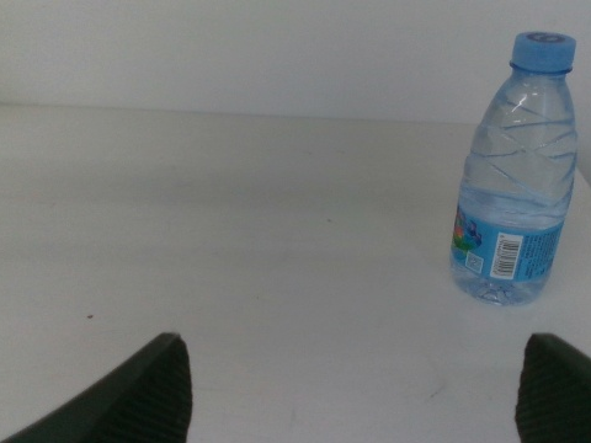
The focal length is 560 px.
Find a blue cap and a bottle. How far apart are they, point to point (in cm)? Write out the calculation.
Blue cap: at (543, 51), depth ≈ 29.0 cm
Bottle: at (518, 172), depth ≈ 31.8 cm
Offset in the image plane ≈ 6.1 cm
Depth offset = 31.8 - 29.0 = 2.8 cm
Straight-line distance = sqrt(offset in the image plane^2 + depth offset^2) = sqrt(6.1^2 + 2.8^2) = 6.7 cm
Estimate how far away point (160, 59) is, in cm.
61.0
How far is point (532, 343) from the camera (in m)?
0.112
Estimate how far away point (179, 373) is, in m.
0.108
